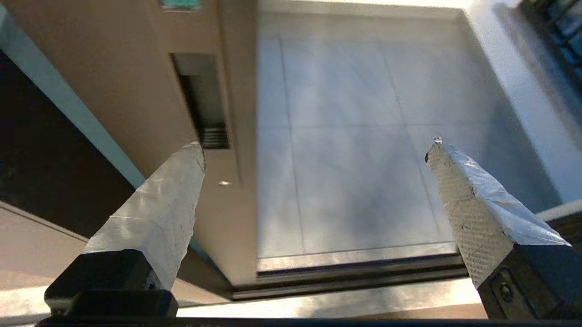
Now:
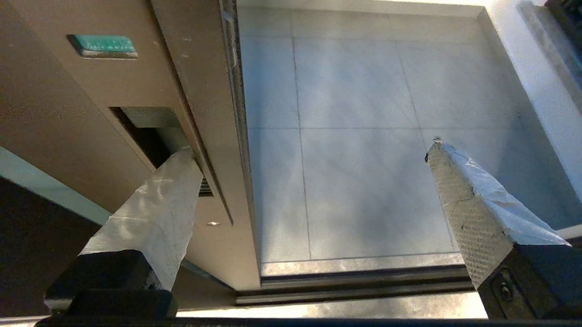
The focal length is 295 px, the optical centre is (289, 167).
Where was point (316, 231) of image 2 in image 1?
[309, 226]
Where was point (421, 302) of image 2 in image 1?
[412, 290]
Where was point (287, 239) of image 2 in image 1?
[280, 234]
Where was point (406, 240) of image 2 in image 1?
[396, 232]
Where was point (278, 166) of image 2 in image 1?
[270, 164]
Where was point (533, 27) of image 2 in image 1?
[508, 28]
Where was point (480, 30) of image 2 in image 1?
[459, 31]
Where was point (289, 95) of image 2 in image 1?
[278, 95]
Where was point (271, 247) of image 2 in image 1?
[265, 243]
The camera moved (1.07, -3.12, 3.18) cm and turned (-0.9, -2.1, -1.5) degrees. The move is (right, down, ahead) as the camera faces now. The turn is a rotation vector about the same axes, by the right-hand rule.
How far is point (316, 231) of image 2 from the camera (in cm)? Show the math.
Match in image 1: (309, 226)
Lens distortion: small
With the camera's turn undone = (309, 226) rotated by (0.9, 2.1, 1.5) degrees = (318, 222)
Shift in y = 222 - 231 = -9 px, too small to triangulate
Estimated depth ≈ 119.2 cm
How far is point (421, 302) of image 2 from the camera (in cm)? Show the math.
Match in image 1: (412, 290)
Lens distortion: small
With the camera's turn undone = (412, 290) rotated by (0.9, 2.1, 1.5) degrees = (421, 290)
Shift in y = 290 - 302 = -12 px
Pixels from centre = 290 - 167 = 123 px
Depth = (focal length * move down - pixels from centre * move ahead) / shift = (295 * (-3.12) - 123 * 3.18) / (-12) = (-920.4 - 391.14) / (-12) = -1311.54 / (-12) = 109.3 cm
